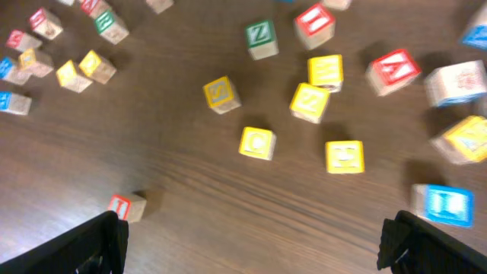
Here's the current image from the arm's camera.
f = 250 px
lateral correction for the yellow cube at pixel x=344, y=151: right
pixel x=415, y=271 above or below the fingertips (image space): below
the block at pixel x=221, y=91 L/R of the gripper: left
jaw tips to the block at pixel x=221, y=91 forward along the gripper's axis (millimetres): 216
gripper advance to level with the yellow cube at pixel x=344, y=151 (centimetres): 14.3
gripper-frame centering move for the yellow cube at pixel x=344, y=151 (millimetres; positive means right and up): [100, -43]
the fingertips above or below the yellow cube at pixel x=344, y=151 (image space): below
